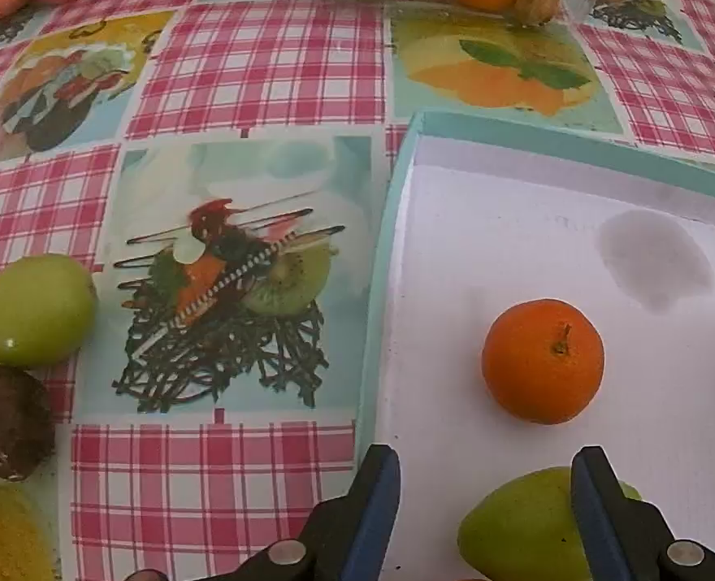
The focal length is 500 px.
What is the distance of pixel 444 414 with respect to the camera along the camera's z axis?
158mm

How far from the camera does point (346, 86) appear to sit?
22.2 cm

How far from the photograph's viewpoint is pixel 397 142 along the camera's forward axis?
20.8cm

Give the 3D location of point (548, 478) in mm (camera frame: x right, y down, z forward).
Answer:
(49, 50, 119)

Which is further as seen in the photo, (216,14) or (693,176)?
(216,14)

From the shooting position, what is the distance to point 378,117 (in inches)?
8.40

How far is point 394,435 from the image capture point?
6.13 inches

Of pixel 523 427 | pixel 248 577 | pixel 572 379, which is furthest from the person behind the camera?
pixel 523 427

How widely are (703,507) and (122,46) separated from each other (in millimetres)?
367

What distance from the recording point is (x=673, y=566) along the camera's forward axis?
0.06m

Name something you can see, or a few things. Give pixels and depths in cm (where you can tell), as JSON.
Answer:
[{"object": "mandarin", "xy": [541, 360], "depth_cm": 13.4}, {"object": "tray", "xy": [636, 162], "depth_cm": 18.0}, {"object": "pear", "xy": [526, 531], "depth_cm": 11.2}, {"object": "tablecloth", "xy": [213, 96], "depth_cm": 22.2}, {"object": "round fruit", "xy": [35, 309]}]

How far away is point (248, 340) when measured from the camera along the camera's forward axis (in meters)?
0.17

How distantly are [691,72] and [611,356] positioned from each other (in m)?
0.23

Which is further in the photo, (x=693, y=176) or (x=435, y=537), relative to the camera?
(x=693, y=176)

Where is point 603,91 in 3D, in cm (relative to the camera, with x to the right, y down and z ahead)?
(12.5, -11.1, 22.9)

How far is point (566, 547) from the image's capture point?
0.10 metres

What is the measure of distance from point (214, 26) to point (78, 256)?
15.1 cm

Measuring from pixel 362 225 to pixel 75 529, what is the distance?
0.16 meters
